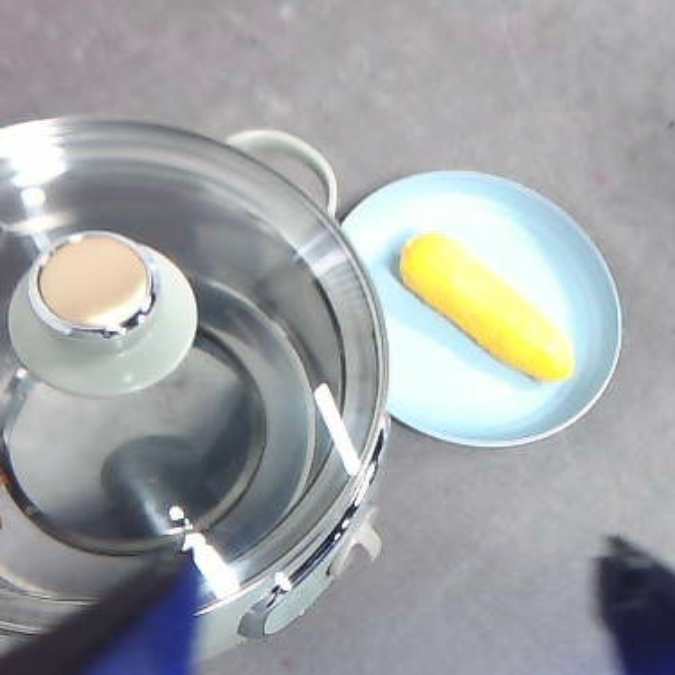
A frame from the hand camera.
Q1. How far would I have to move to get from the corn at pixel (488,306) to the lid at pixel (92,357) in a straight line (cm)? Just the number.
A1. 26.7

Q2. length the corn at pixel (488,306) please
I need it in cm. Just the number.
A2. 13.5

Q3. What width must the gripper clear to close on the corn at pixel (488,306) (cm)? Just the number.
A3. 4.2

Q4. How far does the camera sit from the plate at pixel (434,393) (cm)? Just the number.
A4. 51.8

